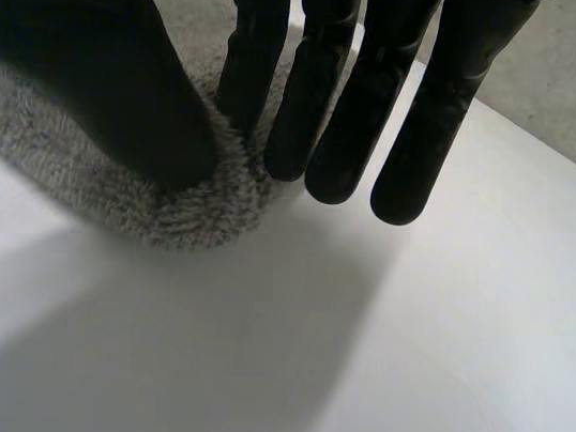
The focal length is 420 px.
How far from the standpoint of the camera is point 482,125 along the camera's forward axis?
1.720 ft

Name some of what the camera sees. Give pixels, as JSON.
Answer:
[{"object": "towel", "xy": [188, 211]}]

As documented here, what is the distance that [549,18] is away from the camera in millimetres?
536

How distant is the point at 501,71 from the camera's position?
1.904 feet

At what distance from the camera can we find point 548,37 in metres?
0.543

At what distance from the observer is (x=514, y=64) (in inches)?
22.46

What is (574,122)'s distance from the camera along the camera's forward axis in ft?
1.842

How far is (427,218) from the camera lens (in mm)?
351

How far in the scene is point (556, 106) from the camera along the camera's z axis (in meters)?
0.565
